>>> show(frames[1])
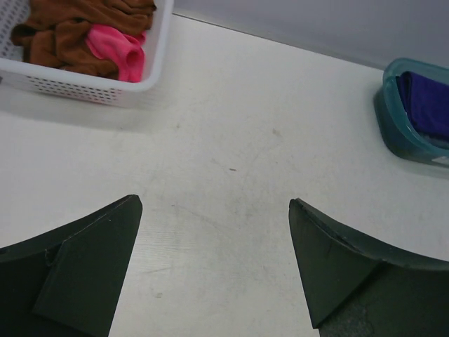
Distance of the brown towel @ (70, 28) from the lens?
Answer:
42.8 centimeters
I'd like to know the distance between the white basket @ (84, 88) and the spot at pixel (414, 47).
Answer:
78.8 centimeters
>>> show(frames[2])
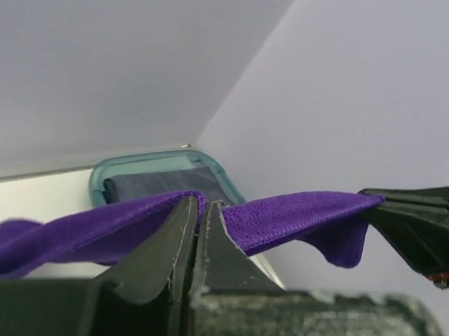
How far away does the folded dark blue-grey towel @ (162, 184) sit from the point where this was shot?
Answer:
91.2 centimeters
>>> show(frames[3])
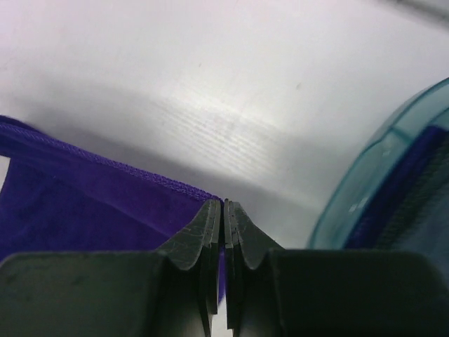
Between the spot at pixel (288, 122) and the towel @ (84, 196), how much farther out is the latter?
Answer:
4.9 centimeters
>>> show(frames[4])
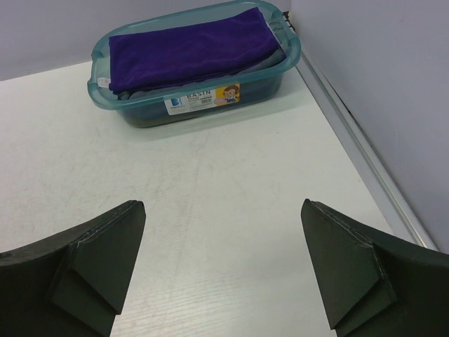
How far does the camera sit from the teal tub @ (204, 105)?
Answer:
46.4 centimeters
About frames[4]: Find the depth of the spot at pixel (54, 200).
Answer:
43.0 centimeters
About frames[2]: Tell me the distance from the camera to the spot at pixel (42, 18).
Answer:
57.4 centimeters
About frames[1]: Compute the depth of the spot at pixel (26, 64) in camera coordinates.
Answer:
35.0 centimeters
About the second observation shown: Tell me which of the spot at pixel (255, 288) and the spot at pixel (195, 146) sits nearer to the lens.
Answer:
the spot at pixel (255, 288)
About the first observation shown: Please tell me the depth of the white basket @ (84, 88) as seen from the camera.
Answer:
40.7 centimeters
